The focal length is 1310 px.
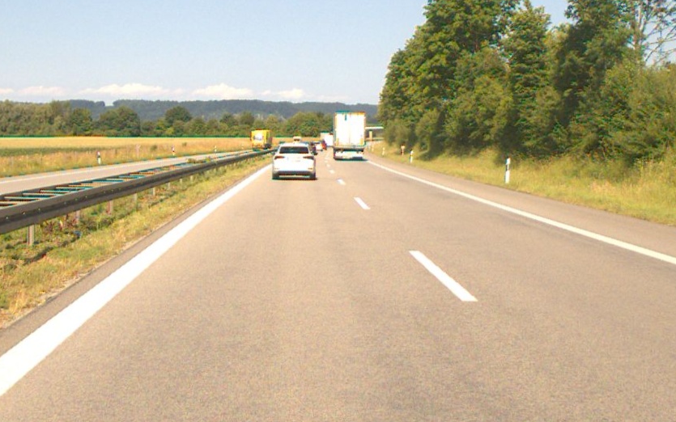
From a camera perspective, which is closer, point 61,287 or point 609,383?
point 609,383

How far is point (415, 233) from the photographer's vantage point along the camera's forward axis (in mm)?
22573

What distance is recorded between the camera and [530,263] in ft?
56.4

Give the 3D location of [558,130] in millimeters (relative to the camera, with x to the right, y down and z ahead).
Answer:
(9748, -3390, 57861)

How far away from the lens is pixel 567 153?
2343 inches

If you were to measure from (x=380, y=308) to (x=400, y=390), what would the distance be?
4056 mm

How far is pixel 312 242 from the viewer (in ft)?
65.3

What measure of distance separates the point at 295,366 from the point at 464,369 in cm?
116

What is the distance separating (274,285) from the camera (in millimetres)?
14075

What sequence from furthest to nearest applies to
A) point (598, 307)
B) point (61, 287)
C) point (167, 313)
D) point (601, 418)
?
point (61, 287), point (598, 307), point (167, 313), point (601, 418)

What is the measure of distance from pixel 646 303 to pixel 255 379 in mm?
5800

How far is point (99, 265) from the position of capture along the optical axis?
52.9 feet

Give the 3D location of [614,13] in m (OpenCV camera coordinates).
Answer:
(11.00, -7.51, 51.90)

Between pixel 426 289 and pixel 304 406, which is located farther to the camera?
pixel 426 289

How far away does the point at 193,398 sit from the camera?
26.1ft

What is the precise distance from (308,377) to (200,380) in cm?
71

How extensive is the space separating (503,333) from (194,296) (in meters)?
3.53

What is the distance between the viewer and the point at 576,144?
58201mm

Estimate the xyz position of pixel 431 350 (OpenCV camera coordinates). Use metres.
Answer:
(0.71, 1.00, 9.93)

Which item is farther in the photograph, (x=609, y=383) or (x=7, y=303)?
(x=7, y=303)

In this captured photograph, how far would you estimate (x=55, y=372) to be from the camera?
28.5 ft

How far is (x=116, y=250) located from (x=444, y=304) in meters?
6.85

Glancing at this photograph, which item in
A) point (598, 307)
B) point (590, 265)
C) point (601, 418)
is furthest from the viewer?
point (590, 265)
